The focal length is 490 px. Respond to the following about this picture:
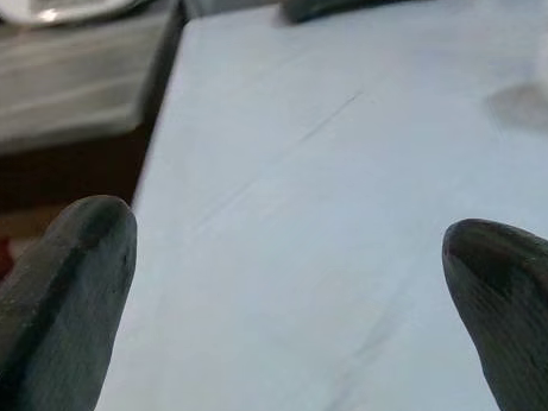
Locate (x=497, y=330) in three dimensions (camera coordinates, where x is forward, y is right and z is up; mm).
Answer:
(84, 38, -21)

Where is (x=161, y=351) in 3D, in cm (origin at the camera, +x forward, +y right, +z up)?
(18.1, -4.2, -5.4)

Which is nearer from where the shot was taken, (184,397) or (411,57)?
(184,397)

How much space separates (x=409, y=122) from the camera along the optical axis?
12.16 inches

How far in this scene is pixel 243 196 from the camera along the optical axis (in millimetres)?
267

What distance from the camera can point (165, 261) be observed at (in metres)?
0.227

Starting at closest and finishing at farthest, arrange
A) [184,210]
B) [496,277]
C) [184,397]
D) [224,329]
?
[496,277]
[184,397]
[224,329]
[184,210]

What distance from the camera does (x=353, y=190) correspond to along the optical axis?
0.255 m

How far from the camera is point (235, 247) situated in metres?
0.229

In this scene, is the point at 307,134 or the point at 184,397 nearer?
the point at 184,397

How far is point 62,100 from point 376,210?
0.351 m

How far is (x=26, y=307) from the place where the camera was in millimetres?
62

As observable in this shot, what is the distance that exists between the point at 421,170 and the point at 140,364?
17.1cm

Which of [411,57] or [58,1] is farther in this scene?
[58,1]

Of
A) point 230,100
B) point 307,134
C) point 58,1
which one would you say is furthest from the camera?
point 58,1

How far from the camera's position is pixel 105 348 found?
0.083 metres

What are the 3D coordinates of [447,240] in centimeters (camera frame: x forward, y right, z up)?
(10.2, 3.6, -0.7)

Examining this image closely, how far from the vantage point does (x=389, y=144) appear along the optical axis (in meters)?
0.291

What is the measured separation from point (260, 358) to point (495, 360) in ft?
0.332

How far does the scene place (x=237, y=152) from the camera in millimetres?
314

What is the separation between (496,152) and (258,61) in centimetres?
27.4

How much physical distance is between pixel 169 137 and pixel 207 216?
0.397ft

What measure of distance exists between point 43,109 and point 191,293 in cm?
32.3
